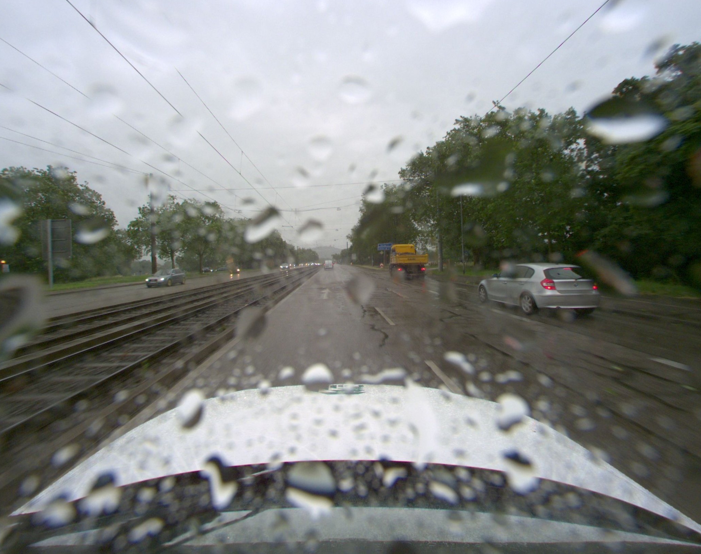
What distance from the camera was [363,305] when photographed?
1141 centimetres

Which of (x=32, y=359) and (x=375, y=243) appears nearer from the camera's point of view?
(x=32, y=359)

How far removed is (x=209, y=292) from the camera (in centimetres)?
2028

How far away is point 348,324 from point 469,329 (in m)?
2.71

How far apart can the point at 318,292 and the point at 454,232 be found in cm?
2232

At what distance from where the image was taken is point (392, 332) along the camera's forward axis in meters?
7.16

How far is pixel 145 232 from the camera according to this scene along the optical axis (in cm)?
4406

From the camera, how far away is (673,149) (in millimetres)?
9458

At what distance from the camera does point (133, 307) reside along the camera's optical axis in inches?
523

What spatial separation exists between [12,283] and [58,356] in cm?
4463

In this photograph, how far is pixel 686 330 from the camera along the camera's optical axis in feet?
24.3

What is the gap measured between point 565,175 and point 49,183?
6154 centimetres

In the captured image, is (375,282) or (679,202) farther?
(375,282)

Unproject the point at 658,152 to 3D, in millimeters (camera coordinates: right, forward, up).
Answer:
(8915, 9946, 3593)

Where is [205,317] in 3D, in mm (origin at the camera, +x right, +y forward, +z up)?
(-4795, 10718, -1305)

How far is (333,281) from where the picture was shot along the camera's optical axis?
24.9 m

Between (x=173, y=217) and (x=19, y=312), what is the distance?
3553 cm

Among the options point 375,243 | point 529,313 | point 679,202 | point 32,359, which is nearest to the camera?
point 32,359

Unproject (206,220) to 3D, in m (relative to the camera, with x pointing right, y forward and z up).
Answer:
(-25.36, 56.11, 9.80)

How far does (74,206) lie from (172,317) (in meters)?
49.9

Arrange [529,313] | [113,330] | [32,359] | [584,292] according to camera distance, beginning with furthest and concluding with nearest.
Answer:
[529,313] → [584,292] → [113,330] → [32,359]

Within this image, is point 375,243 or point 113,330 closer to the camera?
point 113,330

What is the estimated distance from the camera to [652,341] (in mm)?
6258
